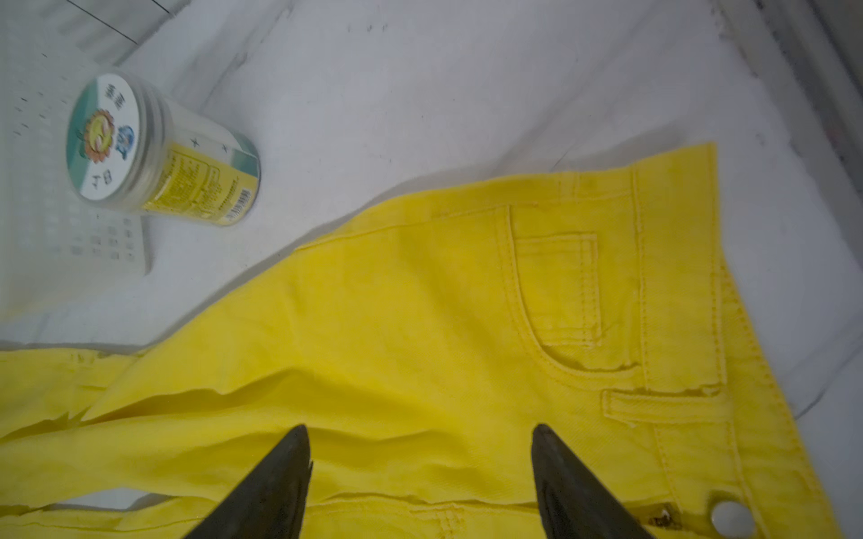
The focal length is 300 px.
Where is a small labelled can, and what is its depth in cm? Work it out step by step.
Location: (151, 158)
Opposite edges: (152, 211), (174, 103)
Size in the image = √((174 - 152)² + (211 - 103)²) = 110 px
Actual size ≈ 7.0 cm
Distance = focal length × actual size / size in the image = 300 × 7.0 / 110 = 19.1 cm
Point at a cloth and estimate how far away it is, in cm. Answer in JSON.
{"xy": [496, 307], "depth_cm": 18.6}
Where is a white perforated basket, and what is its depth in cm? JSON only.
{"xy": [70, 248], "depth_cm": 23.1}
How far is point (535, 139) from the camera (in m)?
0.19
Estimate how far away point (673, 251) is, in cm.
15.7
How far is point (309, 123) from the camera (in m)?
0.24
